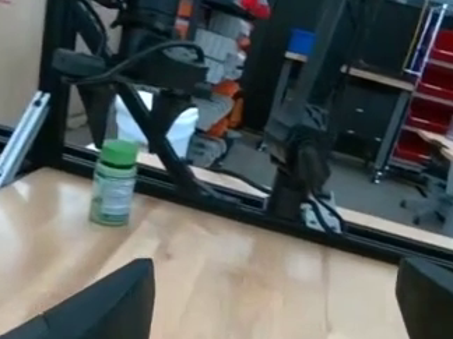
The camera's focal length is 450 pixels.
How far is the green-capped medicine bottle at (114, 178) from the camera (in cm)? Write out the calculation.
Real size ≈ 10.5 cm
Edges: (109, 225), (119, 139)
Apparent size = sqrt((119 - 109)^2 + (225 - 139)^2) = 87 px
Depth = focal length * real size / apparent size = 450 * 10.5 / 87 = 54.3 cm
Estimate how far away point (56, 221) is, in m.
0.530
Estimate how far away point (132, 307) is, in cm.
8.8
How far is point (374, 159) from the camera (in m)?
4.610
